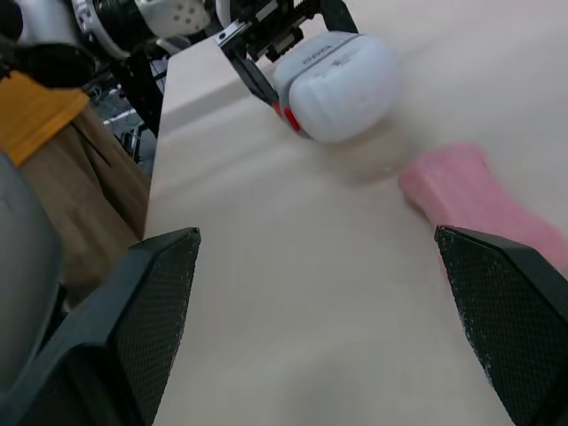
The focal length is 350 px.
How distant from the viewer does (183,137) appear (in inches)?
15.08

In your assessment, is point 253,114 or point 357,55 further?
point 253,114

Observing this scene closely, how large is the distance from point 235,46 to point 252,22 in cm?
2.3

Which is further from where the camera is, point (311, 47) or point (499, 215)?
point (311, 47)

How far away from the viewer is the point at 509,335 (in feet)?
0.231

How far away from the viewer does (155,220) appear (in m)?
0.272

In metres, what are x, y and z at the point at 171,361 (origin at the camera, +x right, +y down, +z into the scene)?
(-0.026, 0.033, 0.078)

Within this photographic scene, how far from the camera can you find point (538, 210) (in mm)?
140

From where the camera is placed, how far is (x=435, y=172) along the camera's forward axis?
0.165 meters

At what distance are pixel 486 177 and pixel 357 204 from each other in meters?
0.062

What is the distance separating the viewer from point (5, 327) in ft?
0.626

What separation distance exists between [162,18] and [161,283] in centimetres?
28.3

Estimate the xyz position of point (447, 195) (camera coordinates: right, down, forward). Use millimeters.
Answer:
(71, -8, 153)

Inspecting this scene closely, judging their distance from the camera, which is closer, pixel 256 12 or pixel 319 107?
pixel 319 107

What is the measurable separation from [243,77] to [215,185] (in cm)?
9.2

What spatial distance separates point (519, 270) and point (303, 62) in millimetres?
186

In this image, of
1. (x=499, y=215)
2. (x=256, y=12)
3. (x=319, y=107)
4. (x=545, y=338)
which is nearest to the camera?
(x=545, y=338)

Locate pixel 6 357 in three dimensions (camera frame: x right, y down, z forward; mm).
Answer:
(-150, 77, 184)

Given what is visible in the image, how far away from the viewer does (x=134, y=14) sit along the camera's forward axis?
281 millimetres

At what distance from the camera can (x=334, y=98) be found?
0.187 meters

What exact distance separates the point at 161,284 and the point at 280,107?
18.0cm

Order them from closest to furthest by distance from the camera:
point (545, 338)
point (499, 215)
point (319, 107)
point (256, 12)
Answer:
point (545, 338), point (499, 215), point (319, 107), point (256, 12)

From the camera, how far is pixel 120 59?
307 mm
